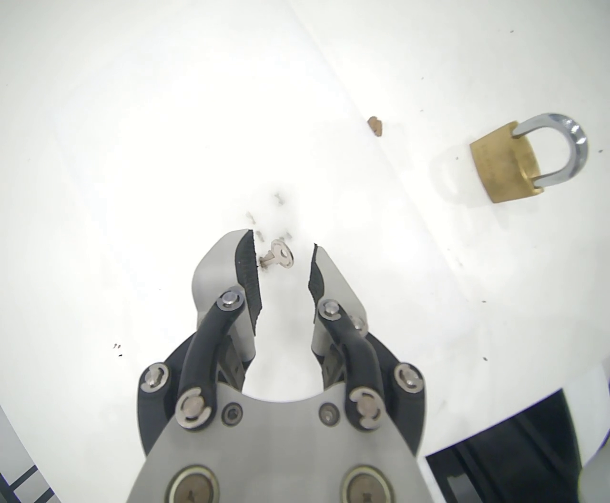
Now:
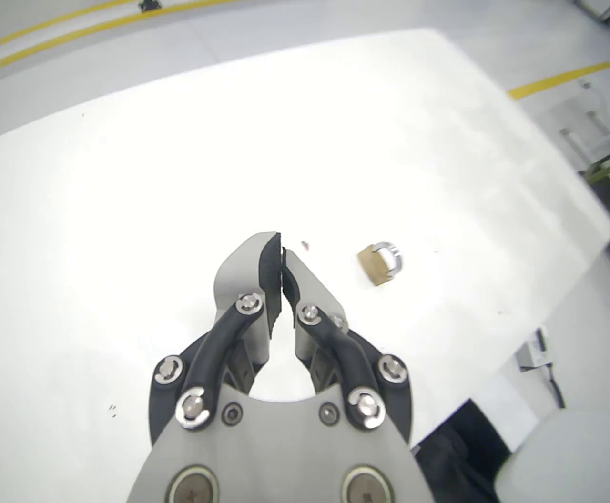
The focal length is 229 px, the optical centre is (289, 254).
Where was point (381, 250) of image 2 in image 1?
[536, 134]
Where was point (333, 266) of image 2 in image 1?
[423, 165]
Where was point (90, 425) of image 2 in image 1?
[97, 363]
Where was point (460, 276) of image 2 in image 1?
out of view
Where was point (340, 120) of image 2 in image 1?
out of view
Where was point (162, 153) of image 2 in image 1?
out of view
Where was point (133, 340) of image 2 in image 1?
[126, 270]
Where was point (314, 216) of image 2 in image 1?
[397, 67]
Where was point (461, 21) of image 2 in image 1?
out of view
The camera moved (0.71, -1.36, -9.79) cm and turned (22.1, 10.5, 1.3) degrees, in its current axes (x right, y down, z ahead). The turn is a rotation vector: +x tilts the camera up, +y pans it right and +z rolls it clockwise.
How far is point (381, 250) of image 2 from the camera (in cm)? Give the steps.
Match in image 1: (536, 134)
Lens distortion: too large to triangulate
Depth by eye ≈ 24.4 cm
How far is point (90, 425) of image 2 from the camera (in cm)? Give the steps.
Match in image 1: (97, 363)
Lens distortion: too large to triangulate
Depth by eye ≈ 19.9 cm
